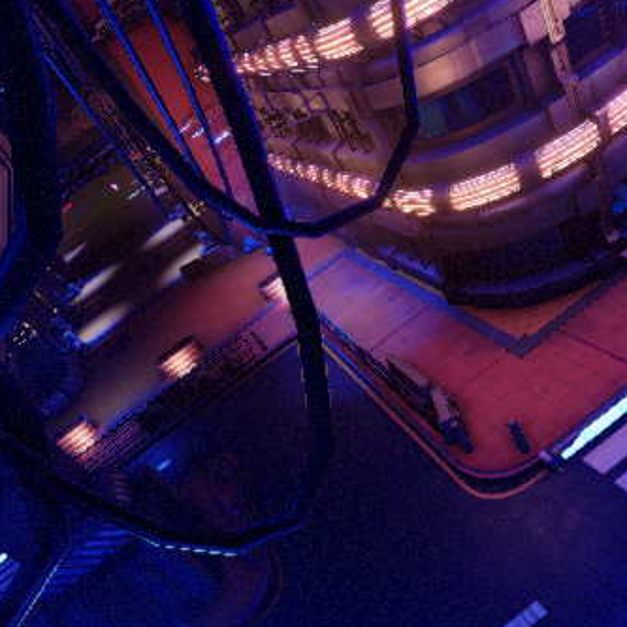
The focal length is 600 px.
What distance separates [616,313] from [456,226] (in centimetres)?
534

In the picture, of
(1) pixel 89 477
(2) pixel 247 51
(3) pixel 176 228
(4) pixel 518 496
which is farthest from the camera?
(3) pixel 176 228

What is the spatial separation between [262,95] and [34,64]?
2700 centimetres

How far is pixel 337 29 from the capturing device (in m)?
16.0

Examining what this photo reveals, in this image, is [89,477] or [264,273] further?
[264,273]

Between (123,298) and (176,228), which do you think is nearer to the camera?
(123,298)

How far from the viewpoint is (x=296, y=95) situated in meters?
22.9

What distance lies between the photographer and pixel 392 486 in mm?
15994

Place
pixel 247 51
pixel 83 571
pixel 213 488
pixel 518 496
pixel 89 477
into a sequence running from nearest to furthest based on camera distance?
pixel 518 496
pixel 83 571
pixel 89 477
pixel 213 488
pixel 247 51

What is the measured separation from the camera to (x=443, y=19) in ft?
50.1

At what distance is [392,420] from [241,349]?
11252mm

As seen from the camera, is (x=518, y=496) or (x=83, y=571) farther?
(x=83, y=571)

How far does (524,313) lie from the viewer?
18692mm

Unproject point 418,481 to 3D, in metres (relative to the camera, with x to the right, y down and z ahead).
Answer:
(2.87, 4.58, 15.62)

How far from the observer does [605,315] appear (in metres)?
16.6

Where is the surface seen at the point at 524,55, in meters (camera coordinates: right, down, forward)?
(5.26, -6.19, 15.69)

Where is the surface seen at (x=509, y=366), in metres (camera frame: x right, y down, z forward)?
(5.71, 1.60, 17.09)

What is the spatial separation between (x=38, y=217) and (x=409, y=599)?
13.4m

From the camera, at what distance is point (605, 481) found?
1257 centimetres

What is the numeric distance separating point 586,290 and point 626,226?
2.28 m

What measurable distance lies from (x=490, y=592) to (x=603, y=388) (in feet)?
19.5

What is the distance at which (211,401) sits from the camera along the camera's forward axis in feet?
84.7

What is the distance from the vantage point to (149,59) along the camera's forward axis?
114 ft
